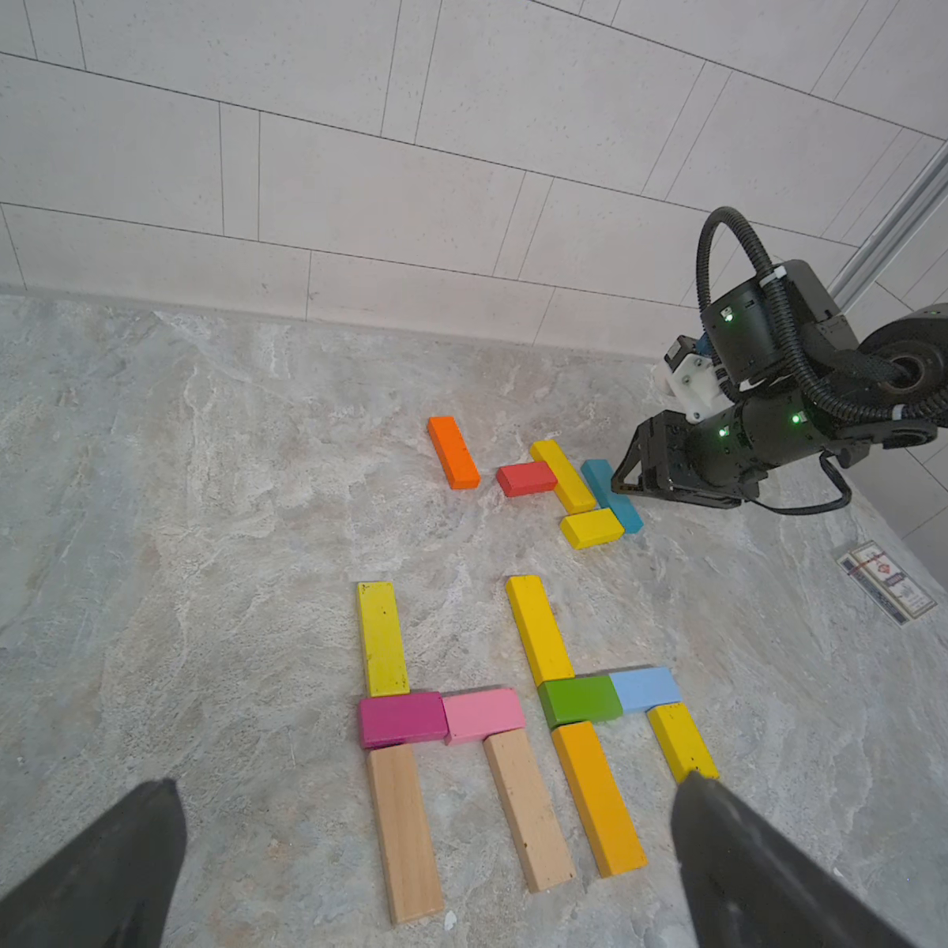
Left or right of the gripper: the yellow bar at pixel column 376, row 594?
=> The answer is left.
How far would my fingertips travel in a straight line to get to the green block (cm)?
=> Roughly 34.3 centimeters.
Estimate the distance between the camera and the yellow bar at pixel column 376, row 594. I need it in cm.
=> I'd say 41.9 centimeters.
